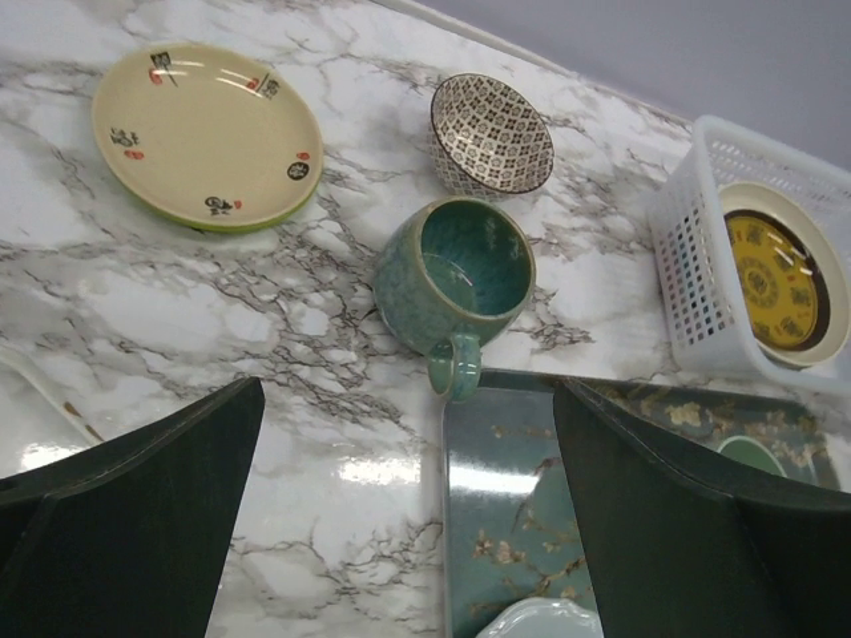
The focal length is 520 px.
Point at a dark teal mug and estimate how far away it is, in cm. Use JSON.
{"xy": [454, 282], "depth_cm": 42.1}
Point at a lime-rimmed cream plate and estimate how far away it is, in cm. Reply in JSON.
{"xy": [202, 129], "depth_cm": 37.5}
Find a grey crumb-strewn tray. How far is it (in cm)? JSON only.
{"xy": [512, 534], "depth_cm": 37.5}
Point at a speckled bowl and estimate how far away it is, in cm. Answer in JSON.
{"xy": [492, 142], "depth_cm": 48.1}
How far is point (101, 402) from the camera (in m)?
0.303
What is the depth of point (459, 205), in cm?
35.9
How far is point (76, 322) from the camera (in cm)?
31.1
